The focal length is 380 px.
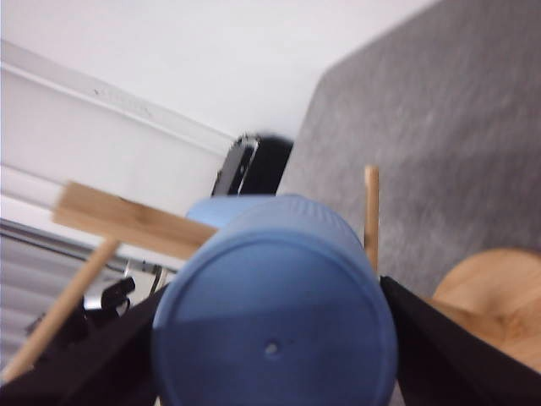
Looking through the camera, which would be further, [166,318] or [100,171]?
[100,171]

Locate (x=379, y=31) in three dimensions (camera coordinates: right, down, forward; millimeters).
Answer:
(209, -351, 793)

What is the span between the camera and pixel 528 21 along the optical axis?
1.371ft

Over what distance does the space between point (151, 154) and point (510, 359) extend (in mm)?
2362

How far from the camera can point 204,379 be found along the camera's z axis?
87mm

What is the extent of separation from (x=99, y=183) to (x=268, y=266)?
2.413 m

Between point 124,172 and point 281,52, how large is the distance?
153.7 centimetres

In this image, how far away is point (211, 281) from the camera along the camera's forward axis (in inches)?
3.37

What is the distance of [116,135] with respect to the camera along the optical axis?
220.5 centimetres

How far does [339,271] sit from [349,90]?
775mm

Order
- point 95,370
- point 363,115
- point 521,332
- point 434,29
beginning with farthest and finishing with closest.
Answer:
point 363,115 > point 434,29 > point 521,332 > point 95,370

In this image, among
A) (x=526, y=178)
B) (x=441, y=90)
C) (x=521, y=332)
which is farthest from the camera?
(x=441, y=90)

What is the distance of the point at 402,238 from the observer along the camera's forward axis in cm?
47.8

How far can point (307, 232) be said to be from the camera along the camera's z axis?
0.280ft

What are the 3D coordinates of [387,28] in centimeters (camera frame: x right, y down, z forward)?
(21.8, -34.5, 76.4)

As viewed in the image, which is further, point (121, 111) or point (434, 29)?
point (121, 111)

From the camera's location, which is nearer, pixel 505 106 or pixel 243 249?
pixel 243 249

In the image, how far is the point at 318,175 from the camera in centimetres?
79.1

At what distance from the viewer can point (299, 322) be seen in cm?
8.5

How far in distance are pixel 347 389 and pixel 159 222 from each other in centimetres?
16.2

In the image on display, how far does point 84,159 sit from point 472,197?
2.240 m

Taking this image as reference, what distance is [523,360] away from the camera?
0.928ft

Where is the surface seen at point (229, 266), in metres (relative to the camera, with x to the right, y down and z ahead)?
(-0.011, 0.014, 0.085)
